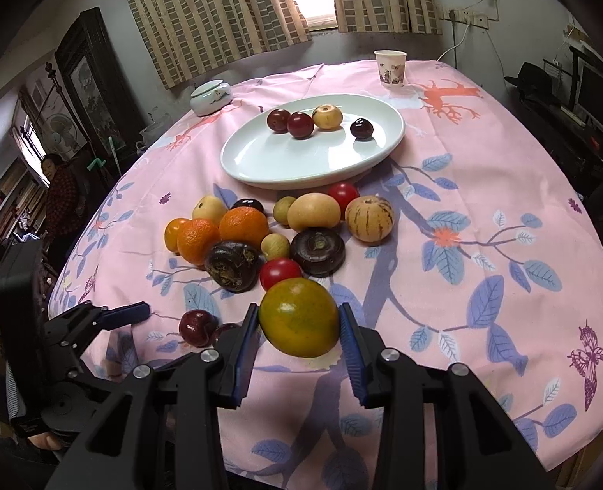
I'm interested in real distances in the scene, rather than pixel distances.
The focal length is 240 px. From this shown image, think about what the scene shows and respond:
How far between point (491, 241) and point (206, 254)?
0.259 metres

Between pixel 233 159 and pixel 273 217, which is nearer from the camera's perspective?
pixel 273 217

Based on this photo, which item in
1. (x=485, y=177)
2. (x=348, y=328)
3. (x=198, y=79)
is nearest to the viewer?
(x=348, y=328)

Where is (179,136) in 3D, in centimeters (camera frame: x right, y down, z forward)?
(-33.3, -30.0, 54.7)

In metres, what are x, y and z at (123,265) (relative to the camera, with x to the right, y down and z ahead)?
(-0.256, 0.029, 0.274)

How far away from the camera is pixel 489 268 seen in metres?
0.147

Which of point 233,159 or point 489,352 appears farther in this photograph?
point 233,159

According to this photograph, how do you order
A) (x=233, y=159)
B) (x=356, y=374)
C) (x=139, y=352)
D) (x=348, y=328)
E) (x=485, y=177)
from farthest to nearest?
(x=233, y=159), (x=485, y=177), (x=139, y=352), (x=348, y=328), (x=356, y=374)

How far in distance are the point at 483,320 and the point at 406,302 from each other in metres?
0.063

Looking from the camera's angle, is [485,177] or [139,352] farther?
[485,177]

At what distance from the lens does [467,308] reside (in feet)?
0.453

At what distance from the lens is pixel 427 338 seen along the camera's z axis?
138 millimetres

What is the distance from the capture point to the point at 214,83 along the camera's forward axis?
571 mm

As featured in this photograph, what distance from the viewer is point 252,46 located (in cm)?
79.8

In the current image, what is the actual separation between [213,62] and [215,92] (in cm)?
75.4

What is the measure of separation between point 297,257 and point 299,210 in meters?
0.040

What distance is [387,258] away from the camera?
0.604ft

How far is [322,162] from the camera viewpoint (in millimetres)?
281

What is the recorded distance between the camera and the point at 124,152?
1.311 meters

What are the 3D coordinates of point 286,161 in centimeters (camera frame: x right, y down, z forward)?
(-2.0, -10.9, 30.1)

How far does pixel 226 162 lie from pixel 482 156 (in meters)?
0.333

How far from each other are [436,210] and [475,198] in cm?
5.1

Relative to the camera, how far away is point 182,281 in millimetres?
226
